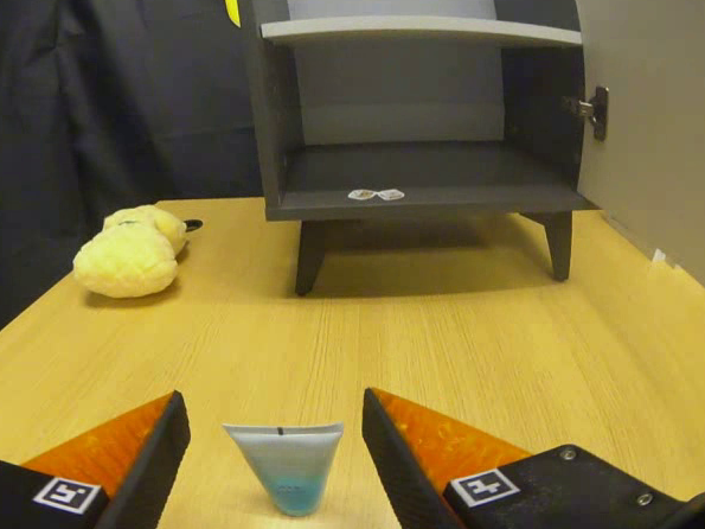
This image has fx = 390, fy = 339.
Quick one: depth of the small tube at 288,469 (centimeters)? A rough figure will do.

16 centimetres.

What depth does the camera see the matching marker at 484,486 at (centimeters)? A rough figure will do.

8 centimetres.

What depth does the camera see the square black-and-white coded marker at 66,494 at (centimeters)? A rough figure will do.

6 centimetres.

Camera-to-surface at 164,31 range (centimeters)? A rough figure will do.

64 centimetres.

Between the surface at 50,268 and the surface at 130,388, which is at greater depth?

The surface at 50,268.

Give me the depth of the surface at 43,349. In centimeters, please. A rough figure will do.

30 centimetres.

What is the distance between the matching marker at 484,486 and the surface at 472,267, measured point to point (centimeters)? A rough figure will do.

42 centimetres.

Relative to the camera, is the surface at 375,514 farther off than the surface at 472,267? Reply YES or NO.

NO.

